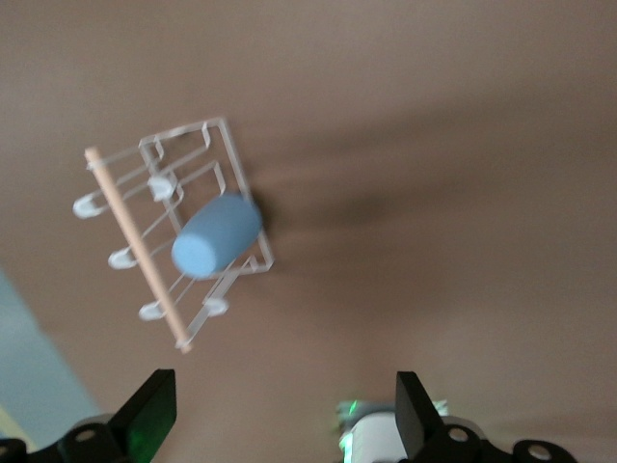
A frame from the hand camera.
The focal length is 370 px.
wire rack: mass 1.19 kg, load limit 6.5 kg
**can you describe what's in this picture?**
a white wire rack with a wooden bar along one side sits on a brown surface, with a blue cup-like object lying in it. black gripper parts show along the bottom edge, with a white object with some green light on it near the right one. there's also a light blue area at the lower left, and the whole image is a bit blurry.

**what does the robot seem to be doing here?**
probably loading or unloading a rack

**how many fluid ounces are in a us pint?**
16 fluid ounces

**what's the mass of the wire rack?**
1.19 kg

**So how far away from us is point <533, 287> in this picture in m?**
0.506 metres, roughly.

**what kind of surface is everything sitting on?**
it's a plain, smooth brown surface, like a tabletop.

